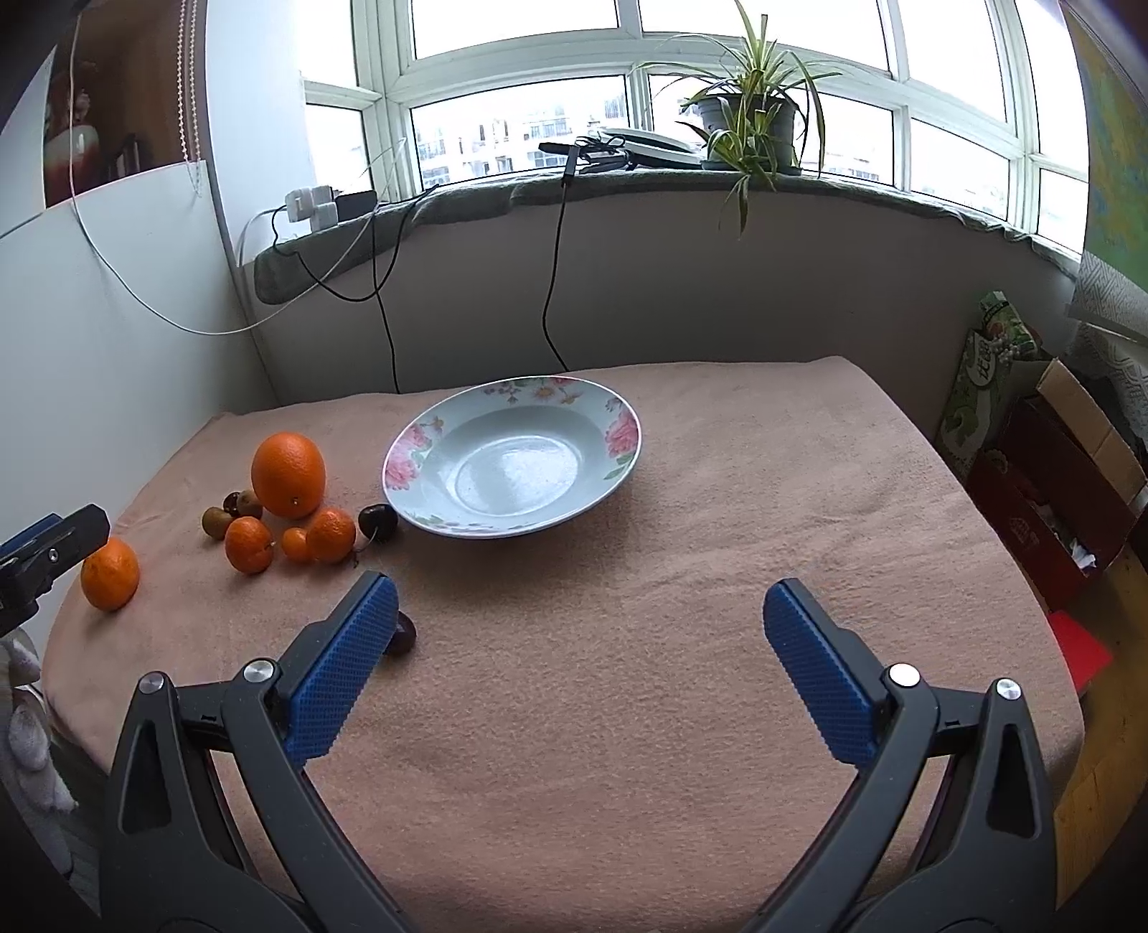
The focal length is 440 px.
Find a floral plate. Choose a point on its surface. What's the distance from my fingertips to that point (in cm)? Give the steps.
Where the fingertips would meet: at (581, 575), depth ≈ 12.9 cm
Floral plate: at (610, 460), depth ≈ 28.4 cm
Ahead = object depth − fingertip depth = 28.4 − 12.9 = 15.5 cm
Right of the fingertips ≈ 2.0 cm
Down from the fingertips ≈ -3.2 cm
Total distance = √(ahead² + right² + down²) = √(15.5² + 2.0² + (-3.2)²) = 16.0 cm
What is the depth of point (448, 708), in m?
0.174
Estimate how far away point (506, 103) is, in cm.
96.3
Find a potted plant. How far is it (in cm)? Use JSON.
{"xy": [749, 135], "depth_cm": 33.6}
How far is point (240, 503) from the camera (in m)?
0.295
